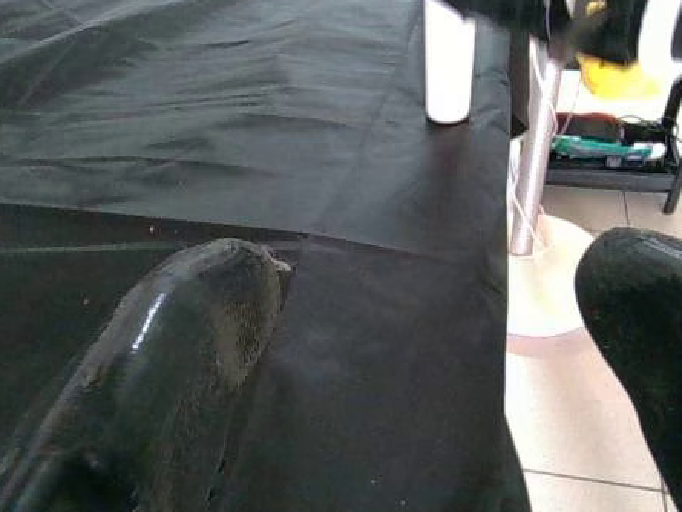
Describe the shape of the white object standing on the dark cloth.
It is a cylinder with a rounded bottom edge.
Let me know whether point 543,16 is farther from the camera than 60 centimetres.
No
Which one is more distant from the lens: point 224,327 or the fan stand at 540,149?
The fan stand at 540,149.
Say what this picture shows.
Two dark gripper fingers reach over a surface draped in black cloth with a white cylindrical object on it, beside a metal pole on a round base and a low black shelf on a tiled floor.
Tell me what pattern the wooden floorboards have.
The floor is tiled, not wooden.
